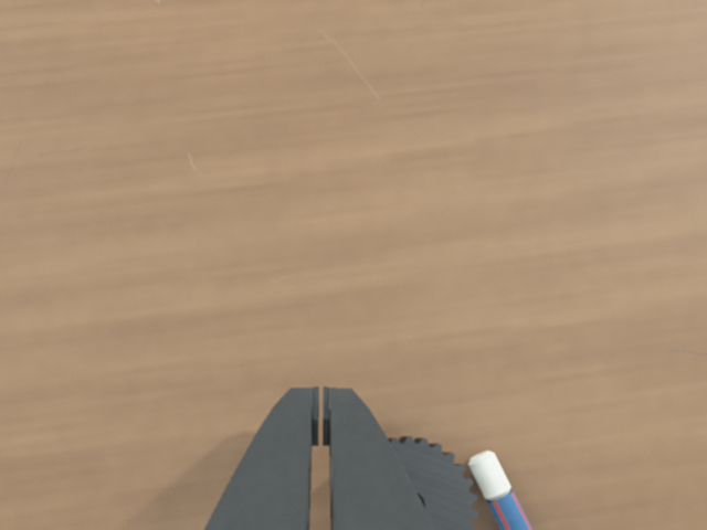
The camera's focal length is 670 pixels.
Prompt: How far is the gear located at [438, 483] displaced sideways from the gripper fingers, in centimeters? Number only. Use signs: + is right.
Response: 2.9

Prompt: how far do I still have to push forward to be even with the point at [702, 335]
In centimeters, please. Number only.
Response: 2.2

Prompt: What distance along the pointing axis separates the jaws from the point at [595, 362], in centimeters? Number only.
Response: 1.6

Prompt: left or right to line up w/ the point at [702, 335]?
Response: right

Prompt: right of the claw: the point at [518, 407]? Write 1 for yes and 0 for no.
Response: 1

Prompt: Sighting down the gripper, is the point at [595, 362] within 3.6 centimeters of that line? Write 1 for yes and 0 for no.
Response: 0

